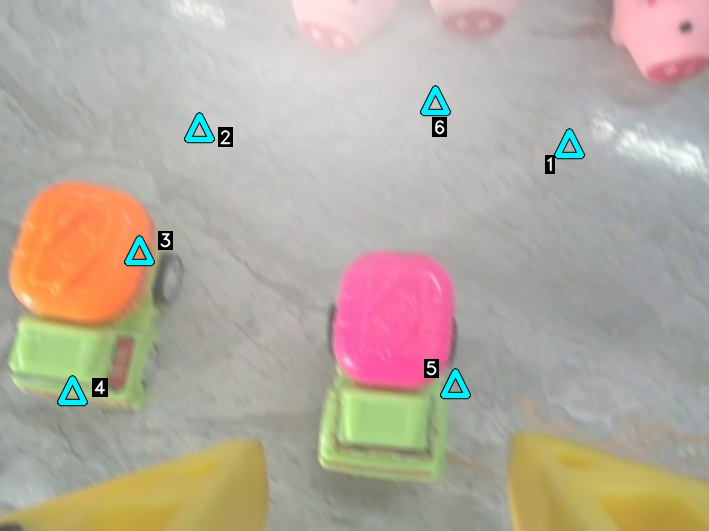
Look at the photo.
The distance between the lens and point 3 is 125 mm.
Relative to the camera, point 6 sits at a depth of 164 mm.
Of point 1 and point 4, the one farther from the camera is point 1.
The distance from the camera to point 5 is 148 mm.
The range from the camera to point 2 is 163 mm.
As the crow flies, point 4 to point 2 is 78 mm.
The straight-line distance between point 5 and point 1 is 77 mm.
